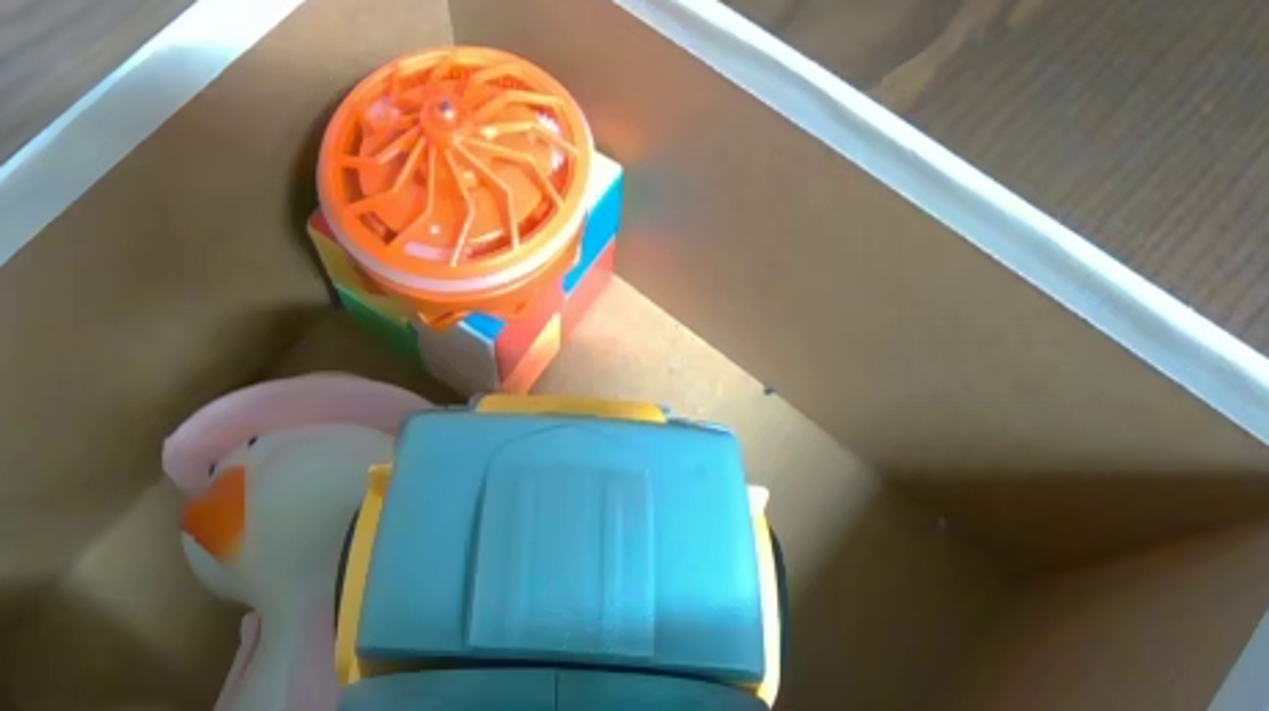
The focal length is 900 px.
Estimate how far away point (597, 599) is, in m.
0.081
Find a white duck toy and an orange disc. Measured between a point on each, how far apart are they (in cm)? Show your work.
White duck toy: at (270, 454), depth ≈ 16.4 cm
Orange disc: at (454, 166), depth ≈ 15.7 cm
Offset across the image ≈ 6.1 cm
Depth offset = 16.4 − 15.7 = 0.7 cm
Straight-line distance = √(offset across the image² + depth offset²) = √(6.1² + 0.7²) = 6.1 cm
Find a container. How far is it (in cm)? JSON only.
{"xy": [1089, 511], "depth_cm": 16.8}
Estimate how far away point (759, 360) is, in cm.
21.5
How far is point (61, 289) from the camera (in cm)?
15.1
